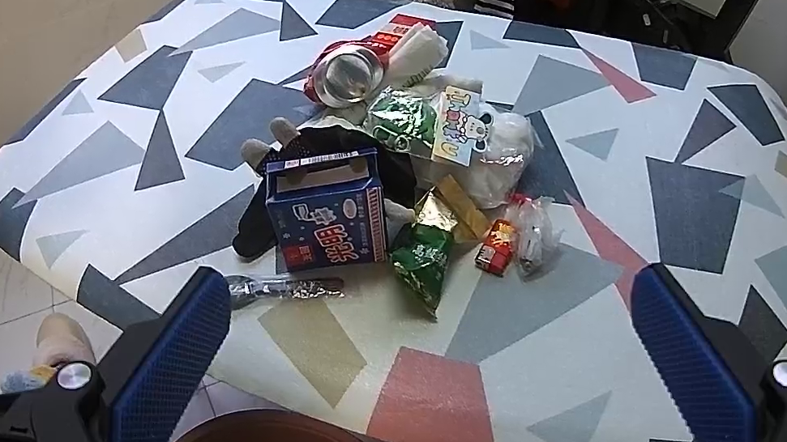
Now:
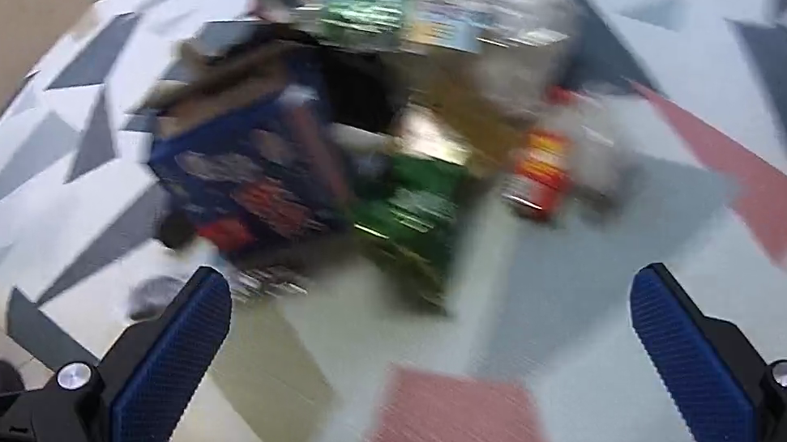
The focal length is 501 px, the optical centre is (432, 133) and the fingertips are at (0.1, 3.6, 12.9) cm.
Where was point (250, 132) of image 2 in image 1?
[341, 199]
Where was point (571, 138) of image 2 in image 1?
[519, 226]
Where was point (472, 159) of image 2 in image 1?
[455, 229]
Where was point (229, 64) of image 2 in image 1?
[329, 153]
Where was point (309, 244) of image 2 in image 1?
[346, 267]
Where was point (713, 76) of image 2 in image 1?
[622, 196]
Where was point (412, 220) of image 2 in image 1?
[425, 264]
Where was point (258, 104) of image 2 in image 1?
[348, 183]
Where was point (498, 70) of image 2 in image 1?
[481, 178]
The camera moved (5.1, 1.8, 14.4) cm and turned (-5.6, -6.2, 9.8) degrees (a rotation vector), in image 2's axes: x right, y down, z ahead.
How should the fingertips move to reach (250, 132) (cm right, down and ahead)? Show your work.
In image 1: (341, 199)
Lens distortion: small
With the camera's turn undone = (341, 199) rotated by (5.6, 6.2, -9.8) degrees = (405, 159)
Disparity in x = 405 − 250 = 155 px
Pixels from centre = 405 − 432 = -27 px
Depth = (focal length × move right − pixels from centre × move ahead) / disparity = (501 × 5.1 − (-27) × 14.4) / 155 = (2555.1 − (-388.8)) / 155 = 2943.9 / 155 = 19.0 cm
Right of the camera ≈ -7.3 cm
Down from the camera ≈ -0.1 cm
From the fingertips = (right, down, depth) − fingertips = (-7.3, -0.1, 19.0) − (0.1, 3.6, 12.9) = (-7.4, -3.7, 6.1) cm
Would the fingertips close on that exact spot? no
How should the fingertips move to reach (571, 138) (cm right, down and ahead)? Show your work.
In image 1: (519, 226)
Lens distortion: too large to triangulate
Estimated depth ≈ 24.2 cm
Right of the camera ≈ 6.9 cm
Down from the camera ≈ 0.2 cm
From the fingertips = (right, down, depth) − fingertips = (6.9, 0.2, 24.2) − (0.1, 3.6, 12.9) = (6.8, -3.4, 11.3) cm
Would the fingertips close on that exact spot? no
